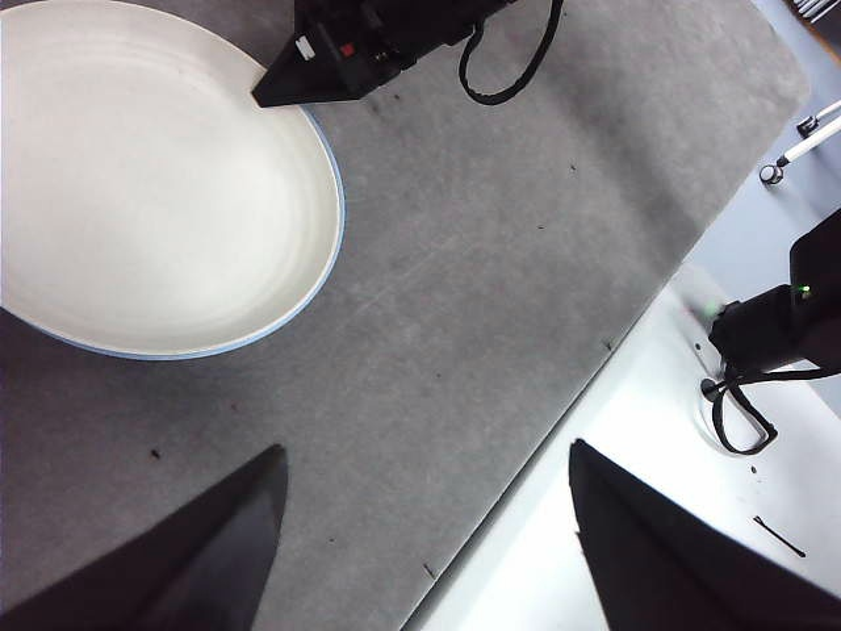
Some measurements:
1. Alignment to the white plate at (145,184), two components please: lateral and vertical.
The move is 15.0 centimeters left and 2.6 centimeters up.
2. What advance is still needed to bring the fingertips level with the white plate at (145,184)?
Roughly 21.2 centimeters ahead of the tips.
